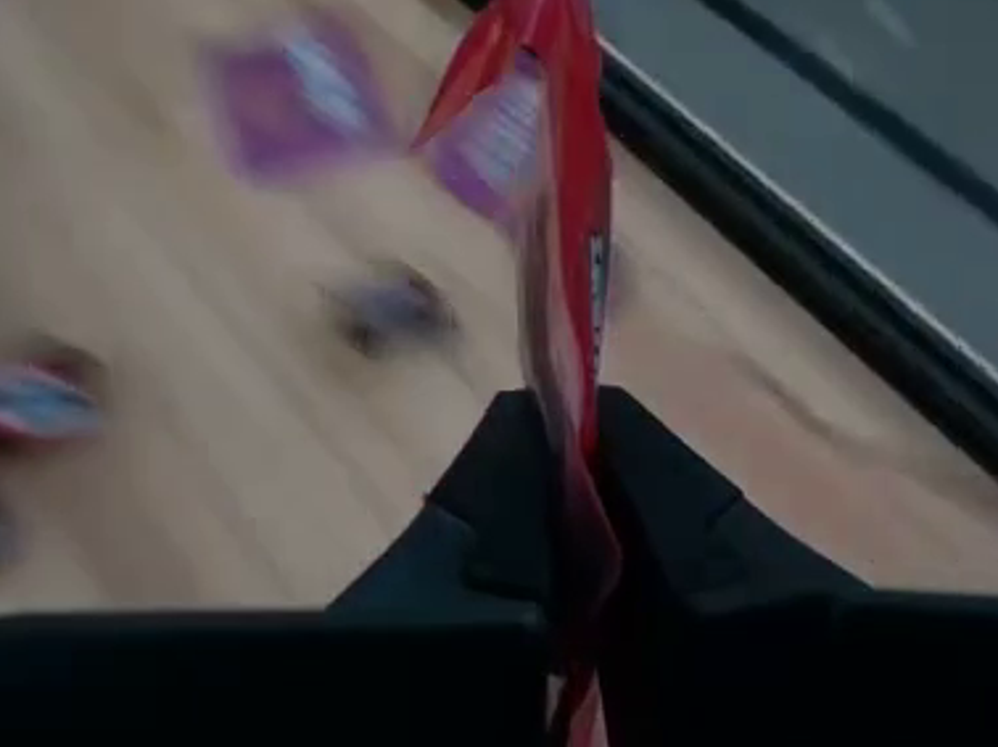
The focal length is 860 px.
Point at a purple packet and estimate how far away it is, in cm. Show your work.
Location: (302, 117)
Endpoints: (220, 131), (371, 74)
Span in the image = √((371 − 220)² + (131 − 74)²) = 161 px
Physical span ≈ 7.4 cm
Depth = focal length × physical span / span in the image = 860 × 7.4 / 161 = 39.5 cm
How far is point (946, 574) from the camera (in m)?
0.297
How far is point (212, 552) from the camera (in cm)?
29.0
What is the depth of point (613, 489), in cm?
7.9
